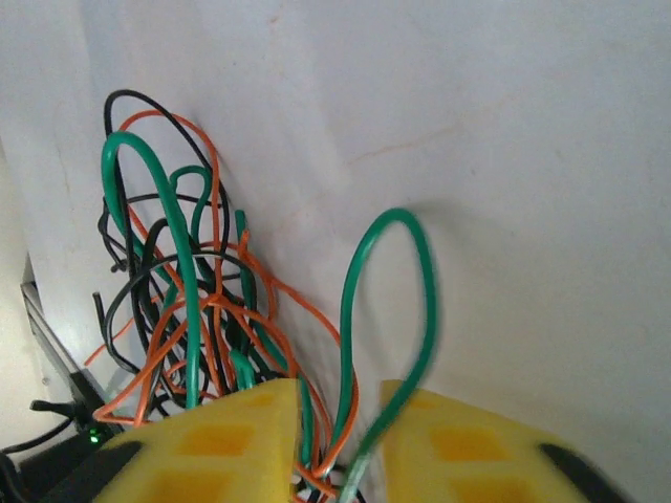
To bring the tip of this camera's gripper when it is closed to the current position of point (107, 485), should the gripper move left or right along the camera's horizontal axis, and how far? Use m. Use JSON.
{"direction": "left", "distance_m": 0.031}

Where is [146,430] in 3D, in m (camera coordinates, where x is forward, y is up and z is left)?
(0.068, -0.030, 0.031)

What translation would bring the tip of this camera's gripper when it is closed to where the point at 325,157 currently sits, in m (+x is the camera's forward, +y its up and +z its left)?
(0.011, 0.058, 0.003)

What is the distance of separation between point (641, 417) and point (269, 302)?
99 millimetres

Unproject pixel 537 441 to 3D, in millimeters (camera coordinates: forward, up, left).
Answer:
(65, -30, -32)

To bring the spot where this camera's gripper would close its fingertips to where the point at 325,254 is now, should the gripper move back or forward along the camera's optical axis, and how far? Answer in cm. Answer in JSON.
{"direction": "forward", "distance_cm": 2.0}

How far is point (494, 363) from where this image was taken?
86 mm

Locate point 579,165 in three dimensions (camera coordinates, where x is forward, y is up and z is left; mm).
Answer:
(66, 14, -40)

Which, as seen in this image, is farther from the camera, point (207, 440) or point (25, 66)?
point (25, 66)

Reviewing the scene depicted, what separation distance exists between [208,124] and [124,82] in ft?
0.226

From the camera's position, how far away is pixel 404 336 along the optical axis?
0.101 meters

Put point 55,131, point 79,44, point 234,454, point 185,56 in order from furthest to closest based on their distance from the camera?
point 55,131 → point 79,44 → point 185,56 → point 234,454

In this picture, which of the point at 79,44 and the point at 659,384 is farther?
the point at 79,44

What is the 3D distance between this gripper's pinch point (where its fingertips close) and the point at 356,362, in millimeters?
22

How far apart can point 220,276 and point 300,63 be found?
7.3cm

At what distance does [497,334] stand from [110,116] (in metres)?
0.189

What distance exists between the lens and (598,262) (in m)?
0.068

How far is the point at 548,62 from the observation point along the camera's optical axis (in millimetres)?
66

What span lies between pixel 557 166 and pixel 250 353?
10.8 cm

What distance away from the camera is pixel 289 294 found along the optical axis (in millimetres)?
128

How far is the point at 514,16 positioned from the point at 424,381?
7.8 cm

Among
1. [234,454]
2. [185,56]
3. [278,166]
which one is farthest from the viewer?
[185,56]

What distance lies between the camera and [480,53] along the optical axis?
0.073m

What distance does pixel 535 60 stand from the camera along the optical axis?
6.7cm

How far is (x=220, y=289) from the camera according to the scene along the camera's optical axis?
0.459 ft

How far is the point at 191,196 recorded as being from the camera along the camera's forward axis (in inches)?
6.36

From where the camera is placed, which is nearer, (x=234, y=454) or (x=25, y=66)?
(x=234, y=454)
